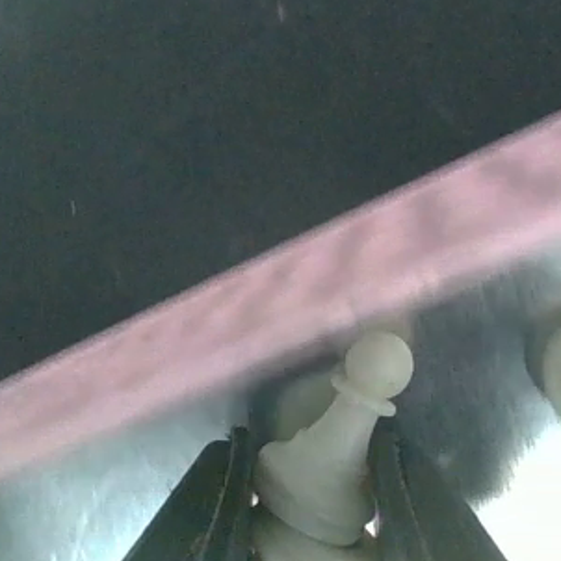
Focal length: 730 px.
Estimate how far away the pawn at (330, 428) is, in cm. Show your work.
Real size ≈ 2.4 cm
Opposite edges: (302, 532), (355, 342)
Size in the image = √((355 − 302)² + (532 − 342)²) = 197 px
Depth = focal length × real size ÷ size in the image = 730 × 2.4 ÷ 197 = 8.9 cm
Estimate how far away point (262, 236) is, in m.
0.10
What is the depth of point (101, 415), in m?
0.10
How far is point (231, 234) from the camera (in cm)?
10.0
